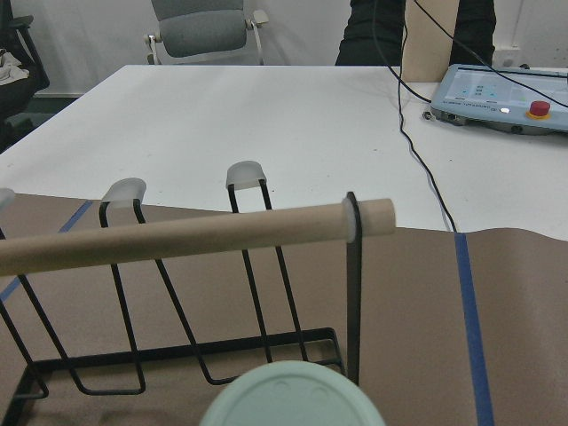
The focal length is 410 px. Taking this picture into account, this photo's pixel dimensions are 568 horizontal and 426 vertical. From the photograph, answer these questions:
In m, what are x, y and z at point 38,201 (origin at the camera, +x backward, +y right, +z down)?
(-0.487, -0.290, -0.016)

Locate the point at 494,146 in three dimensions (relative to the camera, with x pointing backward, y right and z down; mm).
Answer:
(-684, 349, -114)

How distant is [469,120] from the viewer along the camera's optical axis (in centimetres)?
74.5

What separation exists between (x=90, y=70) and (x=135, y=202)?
2.75 m

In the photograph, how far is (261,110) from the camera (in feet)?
2.84

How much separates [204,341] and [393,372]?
0.14 meters

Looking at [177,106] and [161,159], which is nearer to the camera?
[161,159]

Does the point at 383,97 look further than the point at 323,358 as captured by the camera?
Yes

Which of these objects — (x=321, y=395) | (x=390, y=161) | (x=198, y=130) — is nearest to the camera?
(x=321, y=395)

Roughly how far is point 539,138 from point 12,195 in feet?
2.46

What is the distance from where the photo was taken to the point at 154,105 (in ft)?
3.05

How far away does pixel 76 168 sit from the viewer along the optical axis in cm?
74.2

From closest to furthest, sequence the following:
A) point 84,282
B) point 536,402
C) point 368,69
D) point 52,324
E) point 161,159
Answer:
point 536,402, point 52,324, point 84,282, point 161,159, point 368,69

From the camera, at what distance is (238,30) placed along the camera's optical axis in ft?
6.62

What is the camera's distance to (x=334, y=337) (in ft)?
1.00

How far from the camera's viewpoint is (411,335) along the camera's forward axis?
12.17 inches

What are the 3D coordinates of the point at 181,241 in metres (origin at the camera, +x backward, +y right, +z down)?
(-0.152, -0.038, 0.010)

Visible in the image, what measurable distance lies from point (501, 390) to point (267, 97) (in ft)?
2.52

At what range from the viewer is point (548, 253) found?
35.8cm

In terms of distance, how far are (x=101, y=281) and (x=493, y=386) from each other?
12.84 inches

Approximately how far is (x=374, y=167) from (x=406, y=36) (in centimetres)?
35.9

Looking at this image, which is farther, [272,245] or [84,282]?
[84,282]

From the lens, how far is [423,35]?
83.9cm
